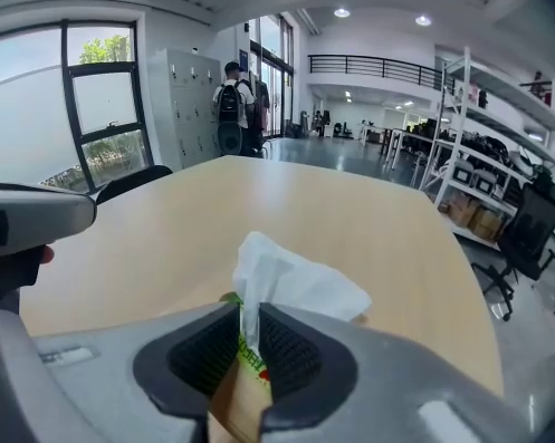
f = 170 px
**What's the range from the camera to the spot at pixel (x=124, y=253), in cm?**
It's about 23.6 cm away.

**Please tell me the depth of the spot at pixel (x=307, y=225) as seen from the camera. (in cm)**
It's 35.7 cm away.

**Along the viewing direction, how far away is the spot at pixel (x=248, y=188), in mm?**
Close to 511 mm.

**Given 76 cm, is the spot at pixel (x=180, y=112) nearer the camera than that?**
nope

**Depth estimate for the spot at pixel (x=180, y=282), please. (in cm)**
It's roughly 21.2 cm from the lens.

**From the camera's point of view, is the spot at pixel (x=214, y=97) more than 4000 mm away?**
nope

